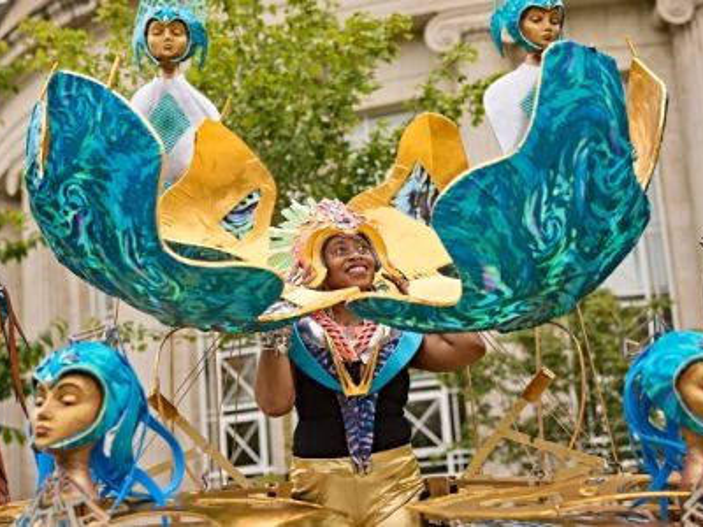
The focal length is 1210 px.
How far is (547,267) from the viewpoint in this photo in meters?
2.97

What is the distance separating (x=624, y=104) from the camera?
278 centimetres

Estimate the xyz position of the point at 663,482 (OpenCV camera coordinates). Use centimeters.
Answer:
(72, 50, 280)

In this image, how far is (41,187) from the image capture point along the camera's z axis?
294 centimetres

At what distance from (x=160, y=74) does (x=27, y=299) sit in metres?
11.4

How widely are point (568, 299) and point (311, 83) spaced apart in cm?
612

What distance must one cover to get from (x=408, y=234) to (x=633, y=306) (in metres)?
6.81

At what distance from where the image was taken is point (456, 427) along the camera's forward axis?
11.7 m

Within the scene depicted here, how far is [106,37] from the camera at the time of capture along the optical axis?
13157 millimetres

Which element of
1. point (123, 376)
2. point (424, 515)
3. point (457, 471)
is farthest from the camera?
point (457, 471)

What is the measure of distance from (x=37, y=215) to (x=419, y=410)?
30.5 feet

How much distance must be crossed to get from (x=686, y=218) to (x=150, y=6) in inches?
362

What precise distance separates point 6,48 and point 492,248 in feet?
25.2

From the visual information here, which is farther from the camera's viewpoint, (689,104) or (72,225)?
(689,104)

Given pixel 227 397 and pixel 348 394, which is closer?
pixel 348 394

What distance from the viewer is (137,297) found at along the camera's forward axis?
312 cm

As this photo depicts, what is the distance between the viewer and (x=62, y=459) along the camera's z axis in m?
2.65

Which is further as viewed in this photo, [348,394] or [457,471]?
[457,471]

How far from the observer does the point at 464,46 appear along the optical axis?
32.4 feet

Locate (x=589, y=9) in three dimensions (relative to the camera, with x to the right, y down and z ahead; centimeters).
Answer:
(247, -263, 1260)

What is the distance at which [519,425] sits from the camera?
9.68 metres

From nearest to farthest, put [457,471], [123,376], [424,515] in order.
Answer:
[123,376], [424,515], [457,471]

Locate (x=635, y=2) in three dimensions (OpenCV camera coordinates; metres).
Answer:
(2.96, -2.72, 12.68)
